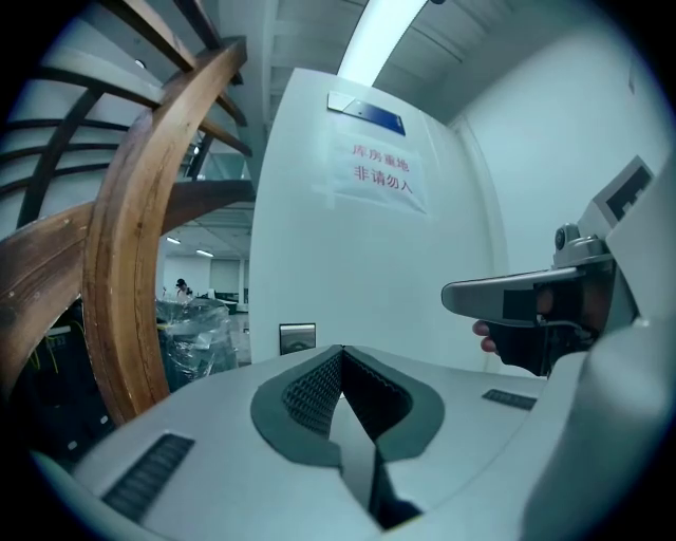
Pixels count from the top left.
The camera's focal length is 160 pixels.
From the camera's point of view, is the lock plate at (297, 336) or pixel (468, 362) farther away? pixel (468, 362)
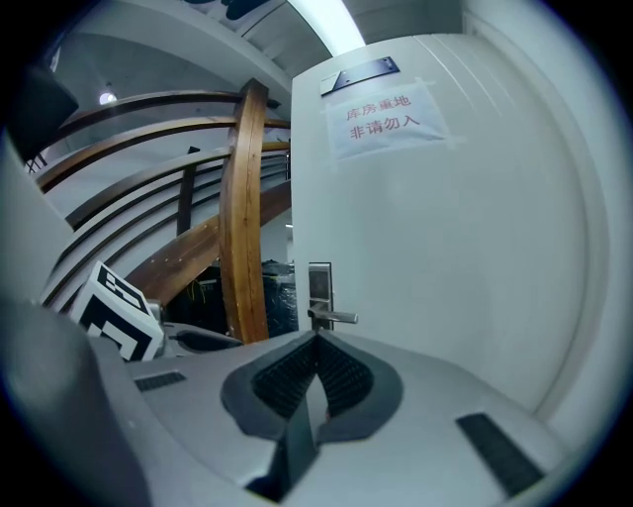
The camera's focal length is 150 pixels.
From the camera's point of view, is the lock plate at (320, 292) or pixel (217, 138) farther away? pixel (217, 138)
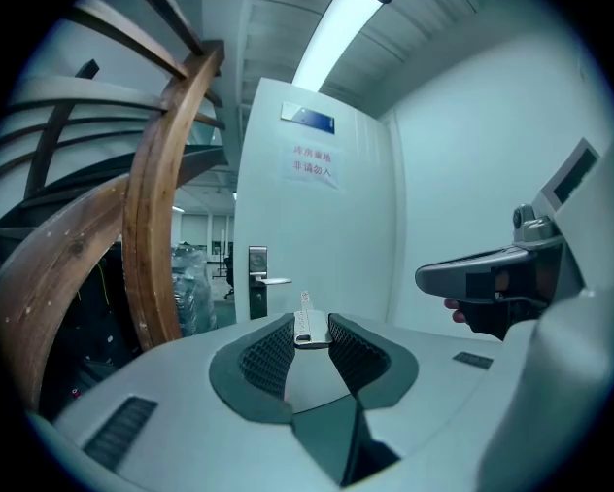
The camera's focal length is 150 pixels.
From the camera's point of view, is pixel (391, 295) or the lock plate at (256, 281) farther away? pixel (391, 295)
